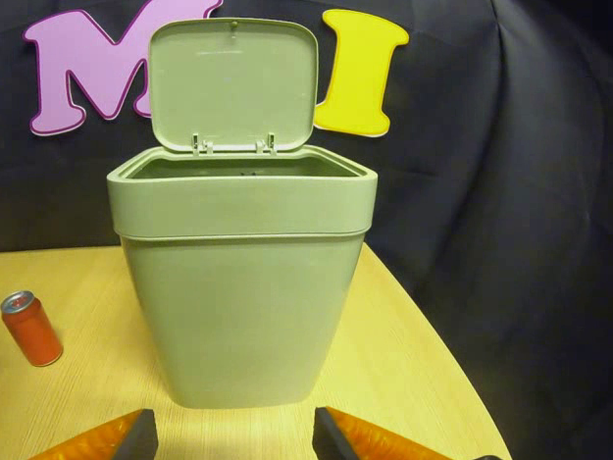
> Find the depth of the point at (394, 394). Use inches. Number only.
13.9
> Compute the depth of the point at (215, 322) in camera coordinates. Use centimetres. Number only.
23.9
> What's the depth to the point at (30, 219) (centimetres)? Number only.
51.2
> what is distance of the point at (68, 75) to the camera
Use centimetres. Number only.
36.6
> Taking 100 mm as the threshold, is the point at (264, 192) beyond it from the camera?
yes
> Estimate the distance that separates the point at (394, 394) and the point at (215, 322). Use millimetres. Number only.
276
